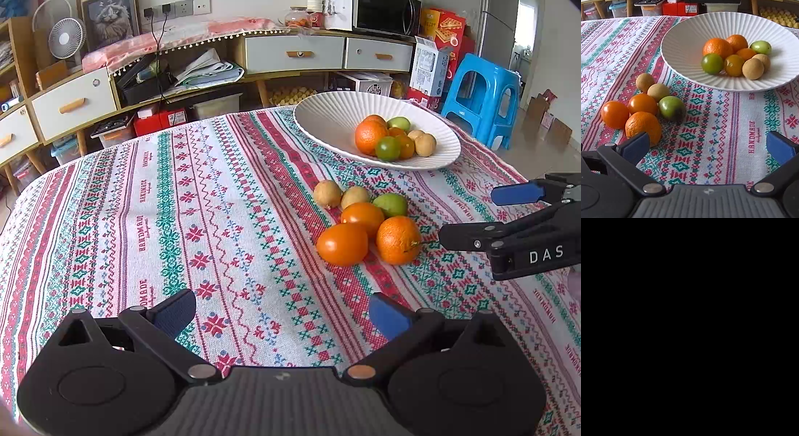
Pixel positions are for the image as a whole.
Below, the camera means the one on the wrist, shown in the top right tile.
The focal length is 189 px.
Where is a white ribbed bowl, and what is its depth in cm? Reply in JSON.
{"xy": [681, 35], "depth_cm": 29.5}
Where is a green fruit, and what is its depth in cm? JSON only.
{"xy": [672, 108], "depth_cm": 20.1}
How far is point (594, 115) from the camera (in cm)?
21.0
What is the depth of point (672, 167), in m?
0.172
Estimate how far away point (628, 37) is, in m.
0.353
